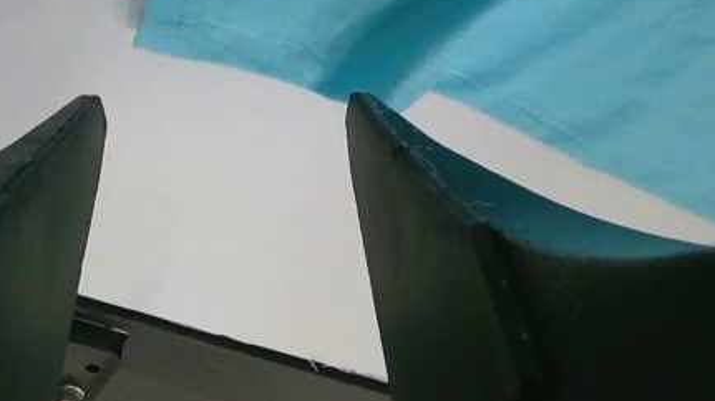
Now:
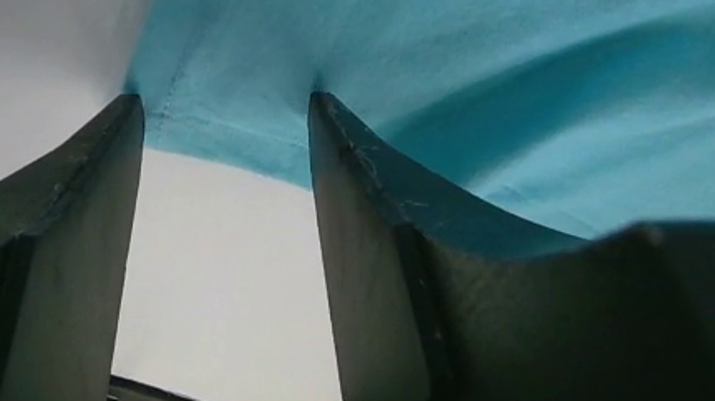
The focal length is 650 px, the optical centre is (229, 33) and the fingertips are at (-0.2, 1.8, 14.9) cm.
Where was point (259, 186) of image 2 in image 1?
[259, 85]
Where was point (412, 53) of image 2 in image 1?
out of view
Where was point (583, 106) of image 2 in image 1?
out of view
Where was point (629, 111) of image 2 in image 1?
out of view
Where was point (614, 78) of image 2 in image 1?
out of view
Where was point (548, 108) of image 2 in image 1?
out of view
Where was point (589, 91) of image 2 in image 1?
out of view
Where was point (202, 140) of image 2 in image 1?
[212, 45]
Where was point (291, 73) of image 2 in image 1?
out of view
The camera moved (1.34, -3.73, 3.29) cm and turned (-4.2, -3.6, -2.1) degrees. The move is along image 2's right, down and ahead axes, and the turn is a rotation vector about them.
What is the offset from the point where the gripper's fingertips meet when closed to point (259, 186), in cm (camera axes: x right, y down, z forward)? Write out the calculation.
Match in image 1: (259, 85)
Lens distortion: small
Corrected for the turn = (259, 85) rotated by (4.2, 3.6, 2.1) degrees = (299, 39)
Disparity in y = 39 - 186 = -147 px
Pixels from centre = 39 - 33 = 6 px
Depth = (focal length * move down - pixels from centre * move ahead) / disparity = (650 * (-3.73) - 6 * 3.29) / (-147) = (-2424.5 - 19.74) / (-147) = -2444.24 / (-147) = 16.6 cm
Right of the camera = (x - centre x) * depth / focal length = (259 - 229) * 16.6 / 650 = 0.8 cm
Down from the camera = (y - centre y) * depth / focal length = (186 - 33) * 16.6 / 650 = 3.9 cm
From the fingertips = (right, down, depth) - fingertips = (0.8, 3.9, 16.6) - (-0.2, 1.8, 14.9) = (1.0, 2.1, 1.7) cm
Is that point where the fingertips would close? no
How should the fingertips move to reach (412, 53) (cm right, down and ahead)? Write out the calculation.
Match in image 1: out of view, so can't triangulate
Depth: about 13.9 cm
Right of the camera = (x - centre x) * depth / focal length = (412 - 229) * 13.9 / 650 = 3.9 cm
Down from the camera = (y - centre y) * depth / focal length = (53 - 33) * 13.9 / 650 = 0.4 cm
From the fingertips = (right, down, depth) - fingertips = (3.9, 0.4, 13.9) - (-0.2, 1.8, 14.9) = (4.1, -1.4, -1.0) cm
Is that point where the fingertips would close? maybe
